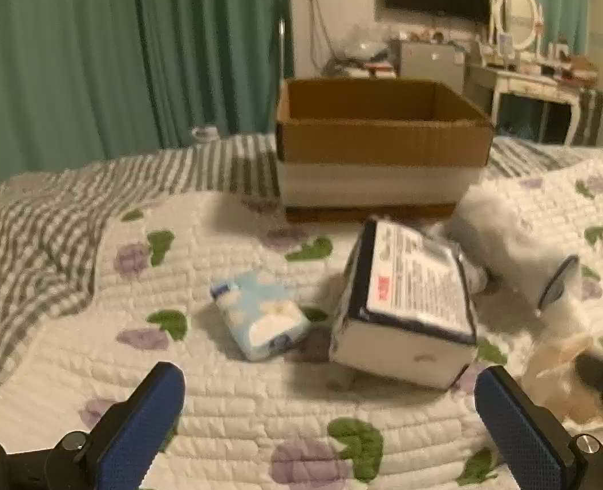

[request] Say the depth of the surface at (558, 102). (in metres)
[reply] 1.614 metres
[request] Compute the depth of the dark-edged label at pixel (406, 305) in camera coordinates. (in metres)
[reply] 0.186 metres
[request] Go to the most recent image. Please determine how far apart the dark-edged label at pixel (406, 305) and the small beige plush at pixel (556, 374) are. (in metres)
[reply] 0.094 metres
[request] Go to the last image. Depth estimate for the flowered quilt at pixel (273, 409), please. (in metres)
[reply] 0.195 metres
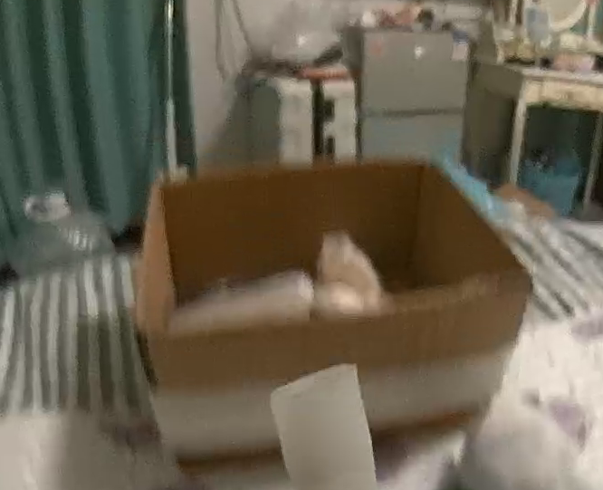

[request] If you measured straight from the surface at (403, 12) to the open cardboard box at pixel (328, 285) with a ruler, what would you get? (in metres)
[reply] 1.782 metres
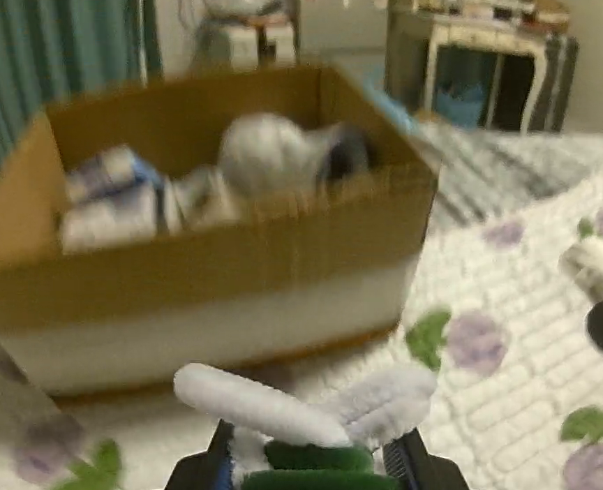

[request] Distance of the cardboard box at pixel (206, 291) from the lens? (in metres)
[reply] 0.176 metres
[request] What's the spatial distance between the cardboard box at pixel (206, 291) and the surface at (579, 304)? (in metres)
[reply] 0.260 metres
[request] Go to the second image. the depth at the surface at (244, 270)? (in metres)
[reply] 0.443 metres
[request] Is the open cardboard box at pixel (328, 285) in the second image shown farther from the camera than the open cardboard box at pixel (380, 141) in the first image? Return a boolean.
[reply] true
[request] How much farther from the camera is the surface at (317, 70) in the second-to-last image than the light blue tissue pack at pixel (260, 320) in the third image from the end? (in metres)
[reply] 1.466 metres
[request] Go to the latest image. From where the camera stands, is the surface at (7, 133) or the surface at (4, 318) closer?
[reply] the surface at (4, 318)
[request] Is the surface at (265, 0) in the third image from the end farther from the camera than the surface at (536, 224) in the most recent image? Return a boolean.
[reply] true
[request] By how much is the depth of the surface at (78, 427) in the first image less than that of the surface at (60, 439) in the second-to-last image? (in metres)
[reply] 0.146 metres
